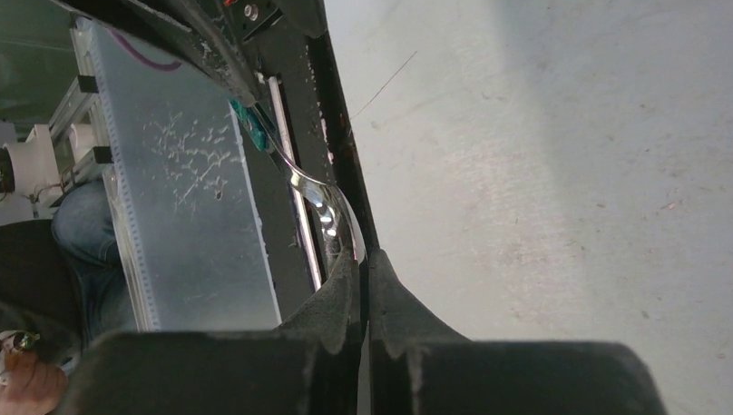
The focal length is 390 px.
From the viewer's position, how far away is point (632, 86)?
191mm

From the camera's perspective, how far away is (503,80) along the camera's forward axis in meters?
0.23

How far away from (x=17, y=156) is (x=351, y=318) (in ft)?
3.23

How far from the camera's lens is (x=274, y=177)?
38.2 centimetres

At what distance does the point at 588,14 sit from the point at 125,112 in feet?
2.06

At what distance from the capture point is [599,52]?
19.9 centimetres

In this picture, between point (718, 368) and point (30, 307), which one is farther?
point (30, 307)

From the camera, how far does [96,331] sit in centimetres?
82.9

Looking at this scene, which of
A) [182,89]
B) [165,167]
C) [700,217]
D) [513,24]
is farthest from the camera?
[165,167]

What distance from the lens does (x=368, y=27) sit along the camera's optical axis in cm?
29.0

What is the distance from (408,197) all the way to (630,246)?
0.462ft

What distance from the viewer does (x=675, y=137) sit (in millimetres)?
183

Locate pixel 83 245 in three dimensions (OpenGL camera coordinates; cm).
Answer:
(-56.3, -7.6, -77.3)

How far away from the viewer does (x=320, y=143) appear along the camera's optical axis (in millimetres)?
337

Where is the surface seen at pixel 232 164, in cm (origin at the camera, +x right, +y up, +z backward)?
(-14.5, 4.6, -42.6)

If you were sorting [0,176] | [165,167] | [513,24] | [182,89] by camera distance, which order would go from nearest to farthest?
[513,24] < [182,89] < [165,167] < [0,176]

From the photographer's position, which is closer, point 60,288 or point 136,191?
point 136,191

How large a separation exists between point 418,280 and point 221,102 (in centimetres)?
28.8

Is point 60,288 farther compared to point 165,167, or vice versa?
point 60,288

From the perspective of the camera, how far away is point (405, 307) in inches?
3.51

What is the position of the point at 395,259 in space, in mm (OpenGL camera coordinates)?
(22, -40, -305)

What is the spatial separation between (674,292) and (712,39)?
11.9cm

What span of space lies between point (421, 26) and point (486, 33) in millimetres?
48
